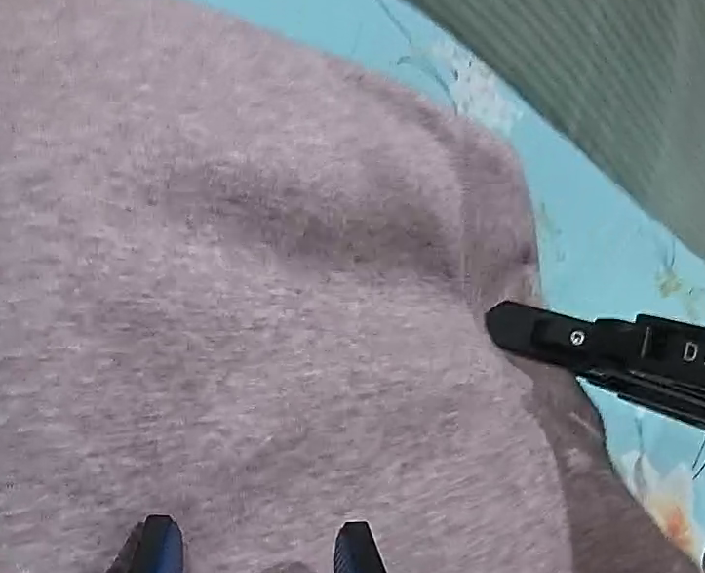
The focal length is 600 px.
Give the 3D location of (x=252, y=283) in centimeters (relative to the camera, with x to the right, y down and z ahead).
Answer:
(-2.3, -0.1, 13.9)

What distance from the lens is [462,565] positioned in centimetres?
13.9

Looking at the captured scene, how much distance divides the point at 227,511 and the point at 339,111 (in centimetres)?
12.7

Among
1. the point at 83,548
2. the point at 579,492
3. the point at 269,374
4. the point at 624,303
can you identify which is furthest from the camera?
the point at 624,303

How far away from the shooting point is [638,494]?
29.8 cm

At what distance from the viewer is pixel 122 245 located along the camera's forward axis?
0.395 ft

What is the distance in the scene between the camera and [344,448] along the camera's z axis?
0.431 ft

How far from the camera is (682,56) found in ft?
1.25

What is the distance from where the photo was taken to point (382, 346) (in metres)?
0.15

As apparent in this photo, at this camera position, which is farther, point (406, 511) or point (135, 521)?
point (406, 511)

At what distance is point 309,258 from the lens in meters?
0.15

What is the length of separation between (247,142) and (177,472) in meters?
0.09

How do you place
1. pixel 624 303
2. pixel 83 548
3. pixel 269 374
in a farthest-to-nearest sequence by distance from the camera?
pixel 624 303 > pixel 269 374 > pixel 83 548

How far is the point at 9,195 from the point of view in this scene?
0.11 meters

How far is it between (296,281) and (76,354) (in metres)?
0.06

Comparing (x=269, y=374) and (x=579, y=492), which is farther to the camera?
(x=579, y=492)

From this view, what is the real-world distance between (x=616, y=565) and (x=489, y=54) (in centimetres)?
32.3

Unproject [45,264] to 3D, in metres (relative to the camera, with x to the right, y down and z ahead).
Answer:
(-0.060, -0.006, 0.108)

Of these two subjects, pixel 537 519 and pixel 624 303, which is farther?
pixel 624 303

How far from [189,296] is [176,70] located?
71 millimetres

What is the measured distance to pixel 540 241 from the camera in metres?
0.33

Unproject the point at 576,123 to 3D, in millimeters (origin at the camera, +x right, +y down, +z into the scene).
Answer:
(172, -127, 426)

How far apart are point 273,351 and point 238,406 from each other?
17 millimetres
